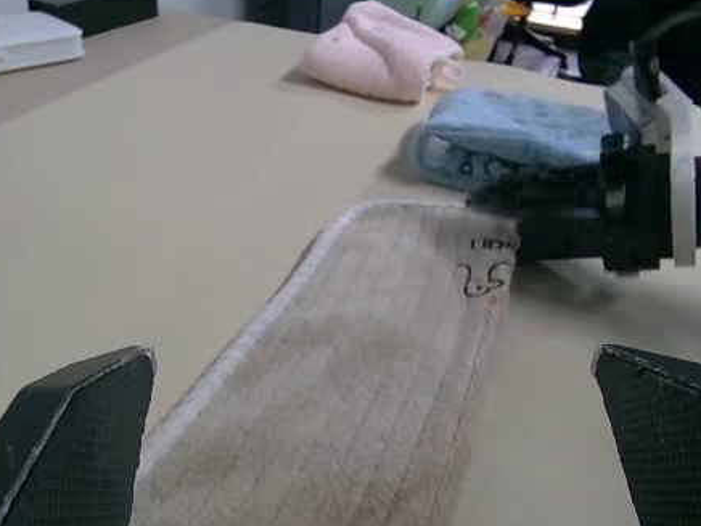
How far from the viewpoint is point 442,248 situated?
0.38m

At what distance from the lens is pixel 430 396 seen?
26.7 cm

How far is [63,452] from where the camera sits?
0.07 metres

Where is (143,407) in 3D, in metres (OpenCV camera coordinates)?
(-0.032, 0.023, 0.096)

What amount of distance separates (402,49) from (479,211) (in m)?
0.29

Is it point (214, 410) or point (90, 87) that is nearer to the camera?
point (214, 410)

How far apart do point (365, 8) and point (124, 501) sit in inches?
27.07

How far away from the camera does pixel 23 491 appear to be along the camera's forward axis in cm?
5.8

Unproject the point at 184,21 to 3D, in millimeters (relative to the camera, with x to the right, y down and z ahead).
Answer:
(-208, -301, 800)

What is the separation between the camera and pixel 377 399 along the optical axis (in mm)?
261

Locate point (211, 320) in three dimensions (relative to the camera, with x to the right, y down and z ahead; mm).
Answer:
(-66, 28, 296)

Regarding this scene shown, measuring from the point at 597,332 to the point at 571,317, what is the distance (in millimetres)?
15

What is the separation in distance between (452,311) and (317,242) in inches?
3.62

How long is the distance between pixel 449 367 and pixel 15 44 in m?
0.52

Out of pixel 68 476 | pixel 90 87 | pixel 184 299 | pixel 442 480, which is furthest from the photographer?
pixel 90 87

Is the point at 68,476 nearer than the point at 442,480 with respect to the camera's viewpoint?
Yes

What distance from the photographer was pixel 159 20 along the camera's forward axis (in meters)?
0.80

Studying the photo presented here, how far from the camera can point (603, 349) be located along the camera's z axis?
108mm

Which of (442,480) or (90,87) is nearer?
(442,480)

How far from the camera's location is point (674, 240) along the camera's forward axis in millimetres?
317

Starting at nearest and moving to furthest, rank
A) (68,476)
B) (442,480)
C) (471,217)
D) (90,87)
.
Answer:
(68,476) → (442,480) → (471,217) → (90,87)

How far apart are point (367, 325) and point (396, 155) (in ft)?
0.76

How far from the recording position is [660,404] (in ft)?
0.28
